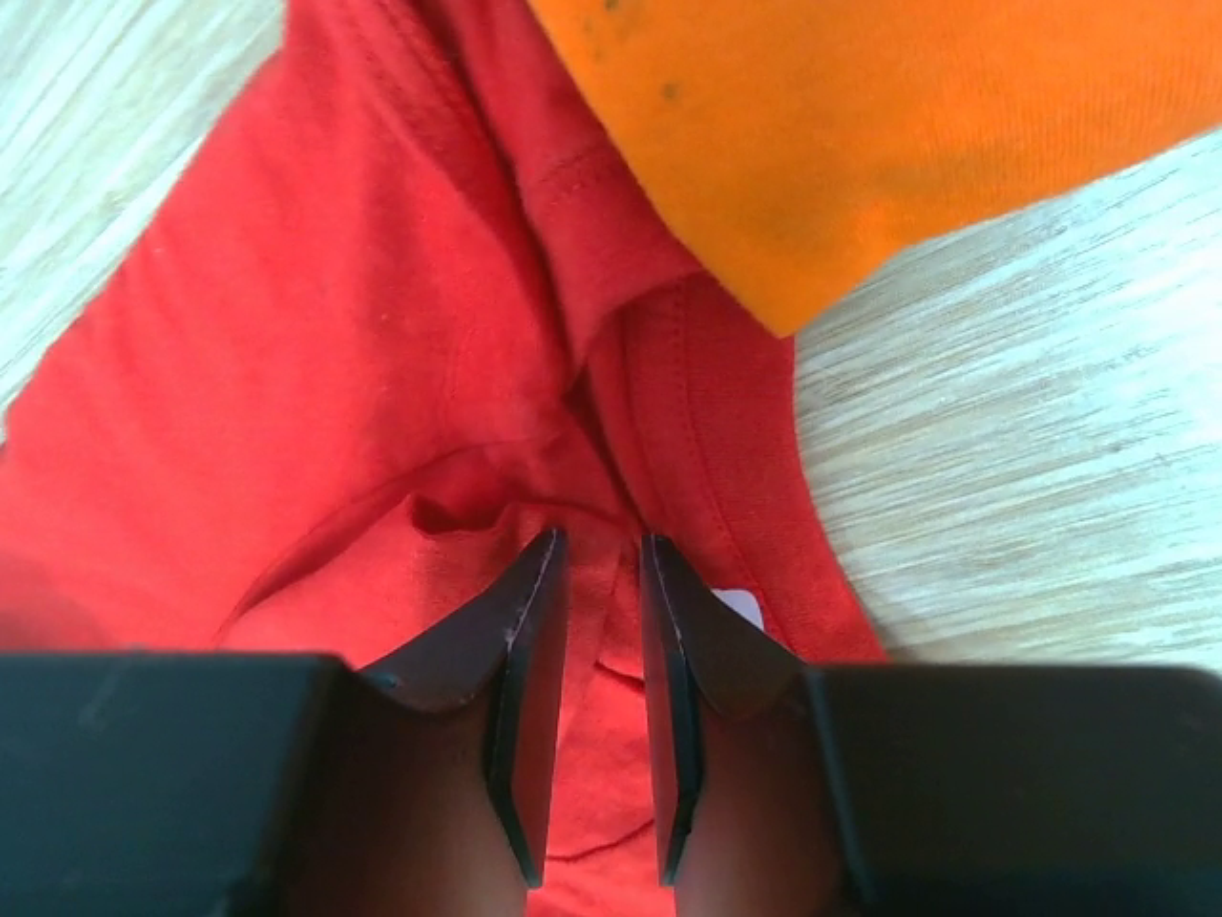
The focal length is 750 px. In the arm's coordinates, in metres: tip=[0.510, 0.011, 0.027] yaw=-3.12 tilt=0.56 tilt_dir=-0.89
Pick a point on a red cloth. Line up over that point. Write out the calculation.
Red cloth: pixel (405, 335)
Where the gripper would land: (599, 548)
Error right in the picture ≈ -0.037 m
Error up in the picture ≈ 0.041 m
Picture right, in the arm's axes = (cos(yaw), sin(yaw)) = (cos(-3.12), sin(-3.12)) = (-1.000, -0.022)
Picture up, in the arm's axes = (-sin(yaw), cos(yaw)) = (0.022, -1.000)
Move = error right × picture right + error up × picture up = -0.037 × (-1.000, -0.022) + 0.041 × (0.022, -1.000) = (0.038, -0.040) m
Goal = tip + move = (0.510, 0.011) + (0.038, -0.040) = (0.548, -0.029) m
Length of the move = √(0.038² + (-0.040)²) = 0.055 m
Lined up before the move (within 0.02 m)? 0.055 ≥ 0.02, so no
